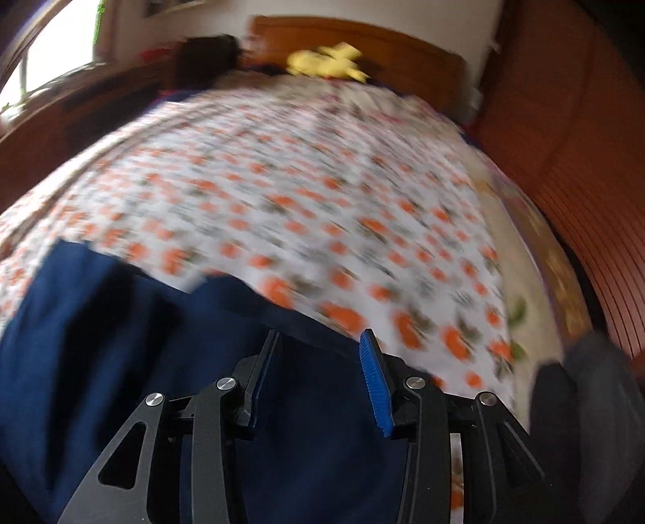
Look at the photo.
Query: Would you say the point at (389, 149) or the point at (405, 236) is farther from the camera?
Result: the point at (389, 149)
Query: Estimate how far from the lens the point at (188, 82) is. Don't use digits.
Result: thirty-four inches
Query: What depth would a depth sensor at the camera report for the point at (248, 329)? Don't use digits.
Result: seven inches
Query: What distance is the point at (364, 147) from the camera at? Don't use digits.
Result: twenty-two inches
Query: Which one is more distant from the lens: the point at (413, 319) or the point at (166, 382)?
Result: the point at (413, 319)
